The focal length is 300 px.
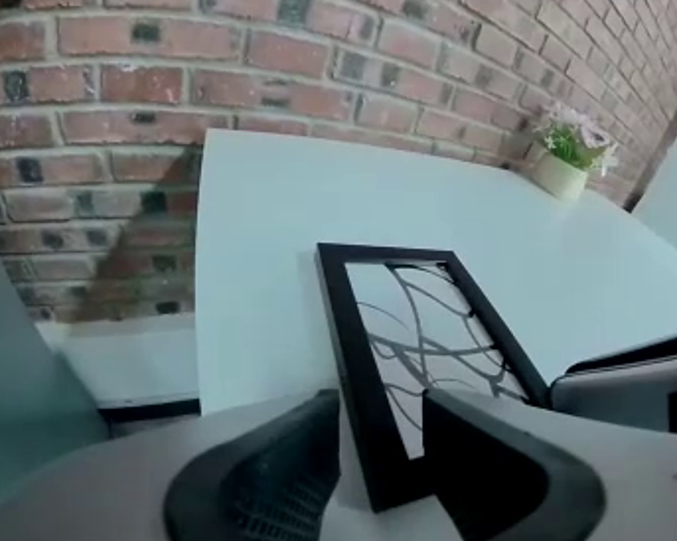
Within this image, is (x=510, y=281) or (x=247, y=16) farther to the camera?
(x=247, y=16)

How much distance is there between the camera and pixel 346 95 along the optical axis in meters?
0.40

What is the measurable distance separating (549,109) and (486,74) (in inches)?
8.30

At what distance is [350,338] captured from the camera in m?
0.14

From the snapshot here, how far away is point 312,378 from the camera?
13.6cm

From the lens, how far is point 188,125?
1.187 ft

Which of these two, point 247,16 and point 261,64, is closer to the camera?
point 247,16

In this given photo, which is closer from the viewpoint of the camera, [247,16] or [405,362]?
[405,362]

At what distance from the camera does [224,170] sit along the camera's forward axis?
10.76 inches

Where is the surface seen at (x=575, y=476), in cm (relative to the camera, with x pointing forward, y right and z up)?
(3.8, 4.1, -3.8)

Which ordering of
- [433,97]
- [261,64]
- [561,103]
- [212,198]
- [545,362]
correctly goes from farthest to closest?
[561,103], [433,97], [261,64], [212,198], [545,362]

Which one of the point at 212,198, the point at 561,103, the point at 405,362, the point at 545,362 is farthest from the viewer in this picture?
the point at 561,103

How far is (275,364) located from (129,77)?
1.297ft

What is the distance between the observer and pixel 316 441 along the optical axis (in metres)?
0.09

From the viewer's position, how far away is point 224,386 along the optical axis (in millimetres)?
124

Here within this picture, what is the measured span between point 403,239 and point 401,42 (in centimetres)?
33.9

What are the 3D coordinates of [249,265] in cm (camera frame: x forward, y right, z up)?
(18.4, -5.5, 0.3)

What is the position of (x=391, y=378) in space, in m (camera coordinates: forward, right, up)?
(0.134, 0.024, -0.051)

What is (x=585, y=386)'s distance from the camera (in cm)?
9.9

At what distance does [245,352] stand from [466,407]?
102 millimetres

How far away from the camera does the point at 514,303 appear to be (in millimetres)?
214

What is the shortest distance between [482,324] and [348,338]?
90 mm

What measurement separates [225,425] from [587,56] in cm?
90.0
